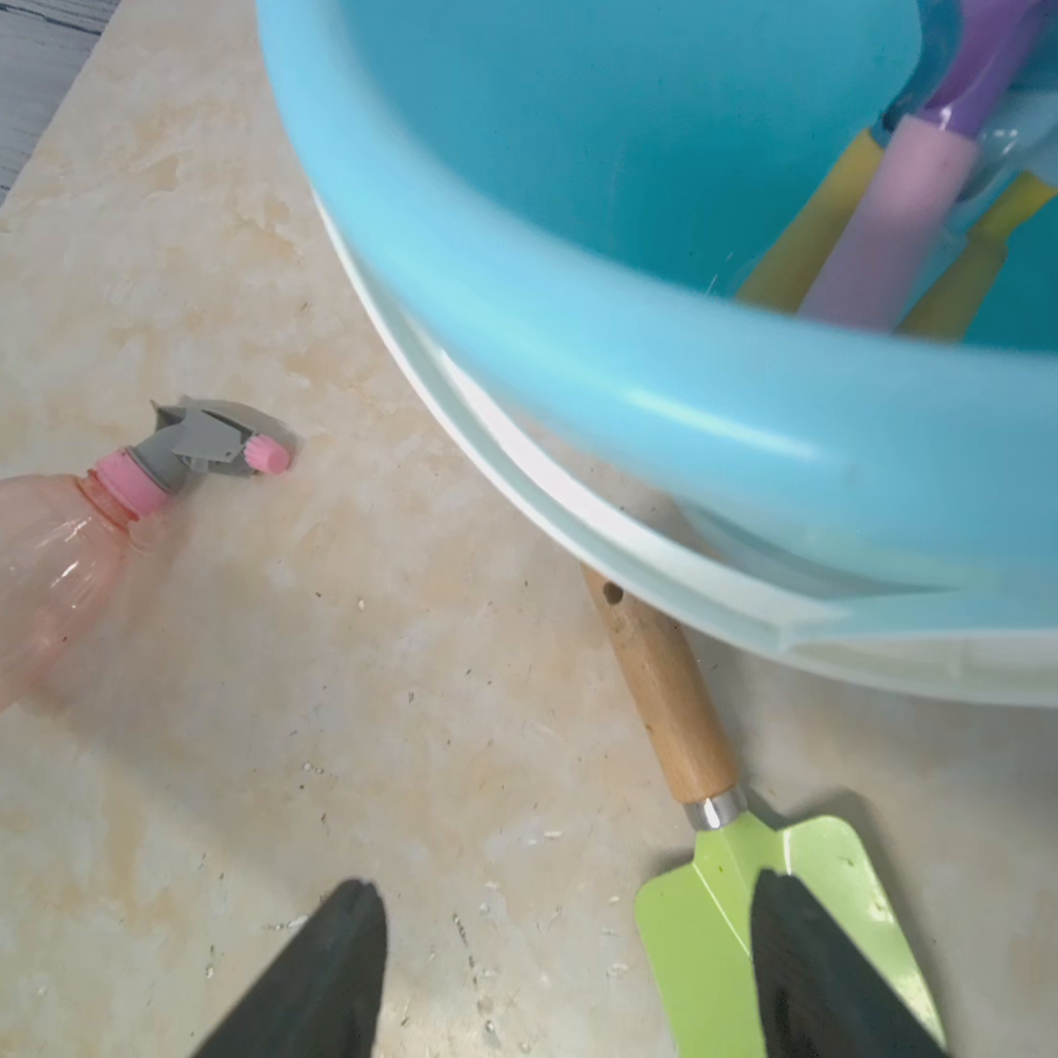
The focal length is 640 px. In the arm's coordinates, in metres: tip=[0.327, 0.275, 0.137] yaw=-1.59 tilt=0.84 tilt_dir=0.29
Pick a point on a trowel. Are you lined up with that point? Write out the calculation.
Trowel: pixel (712, 810)
Where the gripper would land, going straight down: (689, 821)
Gap right in the image ≈ 0.008 m
Gap up in the image ≈ 0.003 m
Image right, in the arm's axes = (cos(yaw), sin(yaw)) = (cos(-1.59), sin(-1.59)) = (-0.019, -1.000)
Image up, in the arm's axes = (-sin(yaw), cos(yaw)) = (1.000, -0.019)
Move = gap right · image right + gap up · image up = 0.008 · (-0.019, -1.000) + 0.003 · (1.000, -0.019) = (0.003, -0.008) m
New position = tip + move = (0.327, 0.275) + (0.003, -0.008) = (0.330, 0.267) m
Length of the move = √(0.003² + (-0.008)²) = 0.009 m
Lined up (within 0.02 m)? 0.009 < 0.02, so yes
